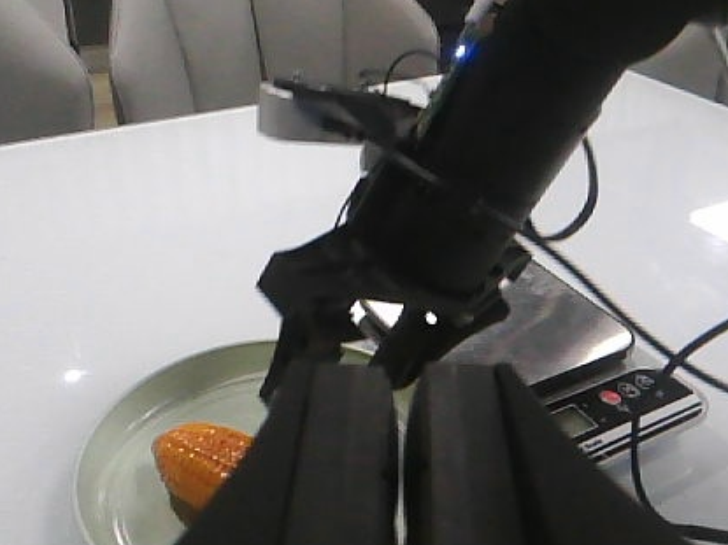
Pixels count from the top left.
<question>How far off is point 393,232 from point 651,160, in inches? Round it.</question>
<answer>24</answer>
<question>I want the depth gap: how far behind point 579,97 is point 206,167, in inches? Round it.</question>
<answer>21</answer>
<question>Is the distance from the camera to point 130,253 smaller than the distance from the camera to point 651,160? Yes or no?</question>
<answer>yes</answer>
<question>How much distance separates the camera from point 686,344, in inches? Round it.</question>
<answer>23</answer>
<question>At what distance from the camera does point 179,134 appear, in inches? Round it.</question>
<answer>36</answer>
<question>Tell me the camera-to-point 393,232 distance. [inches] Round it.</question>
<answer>14</answer>
